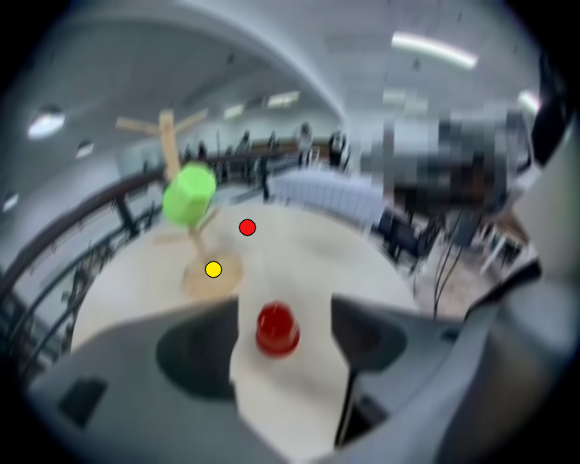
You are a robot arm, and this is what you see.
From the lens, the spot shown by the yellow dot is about 12in away.
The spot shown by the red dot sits 19in from the camera.
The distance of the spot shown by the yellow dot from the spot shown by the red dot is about 8in.
